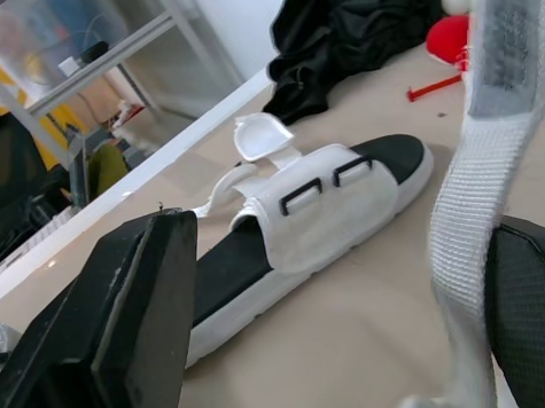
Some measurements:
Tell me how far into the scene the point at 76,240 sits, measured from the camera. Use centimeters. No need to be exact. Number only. 67
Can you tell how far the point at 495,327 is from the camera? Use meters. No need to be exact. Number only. 0.08
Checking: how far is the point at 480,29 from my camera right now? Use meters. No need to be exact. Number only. 0.09
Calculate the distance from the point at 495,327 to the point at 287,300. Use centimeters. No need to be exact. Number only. 26
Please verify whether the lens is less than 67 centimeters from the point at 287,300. Yes.
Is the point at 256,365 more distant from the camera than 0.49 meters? No.
